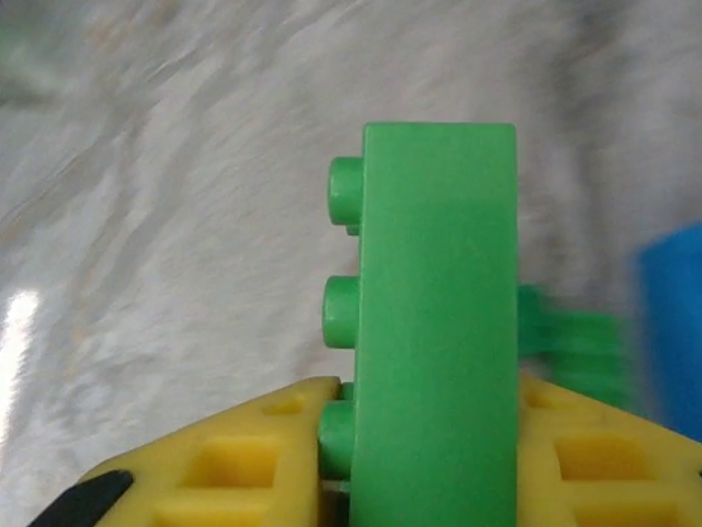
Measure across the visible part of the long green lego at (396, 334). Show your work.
Real size ~ 2.5 cm
Endpoints: (325, 334), (515, 334)
Apparent size = 515 - 325 = 190 px
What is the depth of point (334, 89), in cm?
33.2
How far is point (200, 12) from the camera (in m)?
0.335
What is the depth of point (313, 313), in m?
0.272
